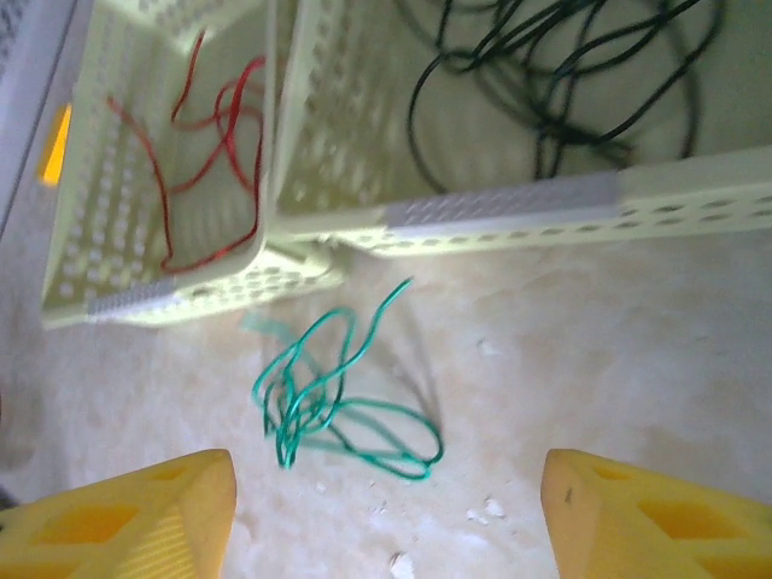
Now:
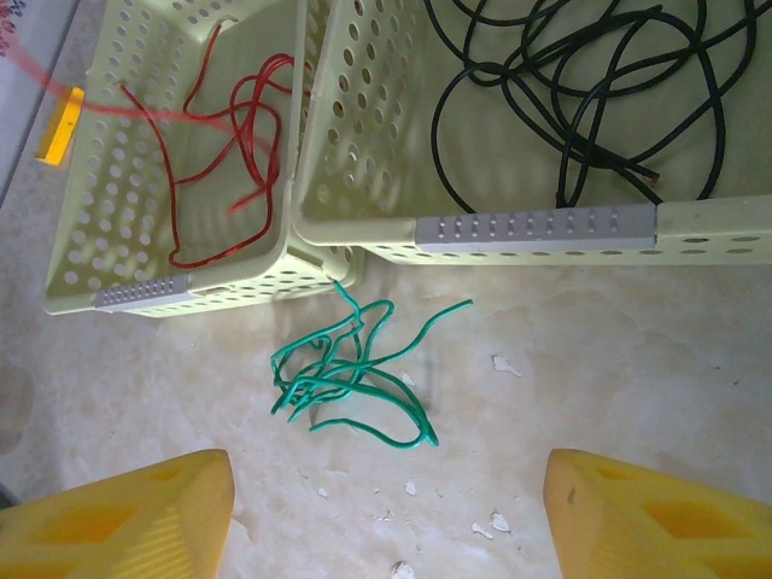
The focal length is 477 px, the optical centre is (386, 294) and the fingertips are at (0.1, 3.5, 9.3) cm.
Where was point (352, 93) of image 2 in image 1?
[325, 89]
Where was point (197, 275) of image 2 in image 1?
[181, 277]
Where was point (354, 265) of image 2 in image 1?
[340, 260]
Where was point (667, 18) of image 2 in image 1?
out of view
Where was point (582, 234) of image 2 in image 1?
[545, 207]
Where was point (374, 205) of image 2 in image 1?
[354, 198]
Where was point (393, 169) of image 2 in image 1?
[374, 162]
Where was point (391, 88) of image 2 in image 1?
[365, 82]
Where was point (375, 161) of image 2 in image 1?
[353, 154]
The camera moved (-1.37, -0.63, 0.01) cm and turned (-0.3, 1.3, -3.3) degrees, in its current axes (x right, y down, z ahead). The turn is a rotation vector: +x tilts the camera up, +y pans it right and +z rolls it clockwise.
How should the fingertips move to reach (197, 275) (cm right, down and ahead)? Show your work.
In image 1: (181, 277)
Lens distortion: small
Without the rotation = (181, 277) rotated by (0.3, -1.3, 3.3) degrees = (169, 262)
Shift in x = 169 - 197 = -28 px
Pixels from centre = 169 - 386 = -217 px
Depth = (focal length · move right - pixels from centre · move ahead) / shift = (477 · (-1.37) - (-217) · 0.01) / (-28) = (-653.49 - (-2.17)) / (-28) = -651.32 / (-28) = 23.3 cm
Right of the camera = (x - centre x) · depth / focal length = (197 - 386) · 23.3 / 477 = -9.2 cm
Down from the camera = (y - centre y) · depth / focal length = (275 - 294) · 23.3 / 477 = -0.9 cm
Offset = (right, down, depth) - fingertips = (-9.2, -0.9, 23.3) - (0.1, 3.5, 9.3) = (-9.3, -4.4, 14.0) cm
Between the fingers? no
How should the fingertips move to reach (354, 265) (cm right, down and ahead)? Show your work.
In image 1: (340, 260)
Lens distortion: small
Without the rotation = (340, 260) rotated by (0.3, -1.3, 3.3) degrees = (331, 254)
Shift in x = 331 - 354 = -23 px
Pixels from centre = 331 - 386 = -55 px
Depth = (focal length · move right - pixels from centre · move ahead) / shift = (477 · (-1.37) - (-55) · 0.01) / (-23) = (-653.49 - (-0.55)) / (-23) = -652.94 / (-23) = 28.4 cm
Right of the camera = (x - centre x) · depth / focal length = (354 - 386) · 28.4 / 477 = -1.9 cm
Down from the camera = (y - centre y) · depth / focal length = (265 - 294) · 28.4 / 477 = -1.7 cm
Offset = (right, down, depth) - fingertips = (-1.9, -1.7, 28.4) - (0.1, 3.5, 9.3) = (-2.0, -5.2, 19.1) cm
Between the fingers? no
